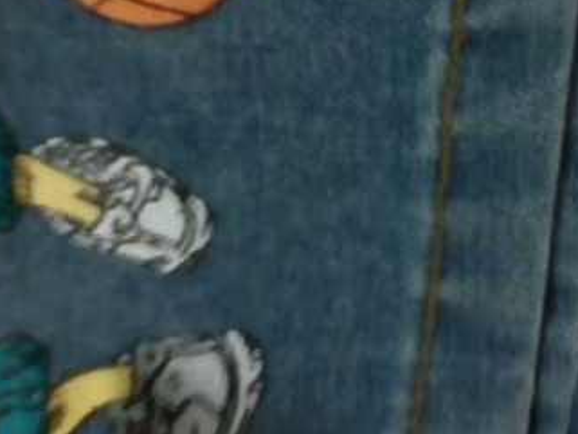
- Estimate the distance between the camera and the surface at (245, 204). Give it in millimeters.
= 151
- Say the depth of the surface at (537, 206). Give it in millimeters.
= 151
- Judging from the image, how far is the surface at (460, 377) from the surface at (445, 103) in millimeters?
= 39
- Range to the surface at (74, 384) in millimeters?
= 156
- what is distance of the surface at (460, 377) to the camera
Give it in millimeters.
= 156
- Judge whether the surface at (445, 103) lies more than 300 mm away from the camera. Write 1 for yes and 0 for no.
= 0
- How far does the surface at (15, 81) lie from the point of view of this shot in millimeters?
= 147
